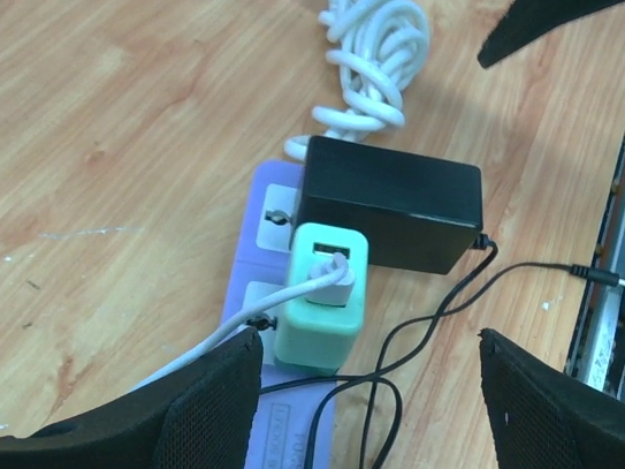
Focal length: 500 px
Input: The mint-green USB charger plug sideways from the fingers: how far?
Output: Left: 15 millimetres
